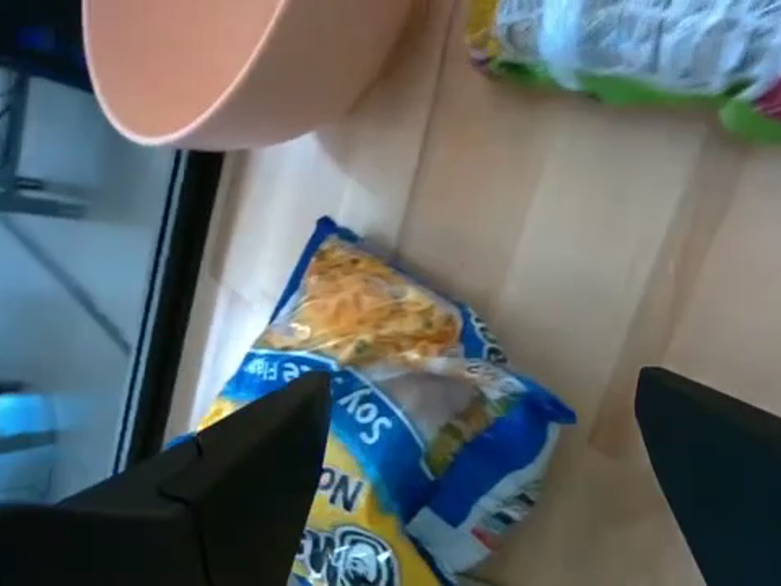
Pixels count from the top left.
Point the gripper at the blue-yellow snack bag at (x=375, y=432): going by the camera picture, up or down? down
Is the blue-yellow snack bag at (x=375, y=432) positioned to the left or right of the gripper in this frame? left
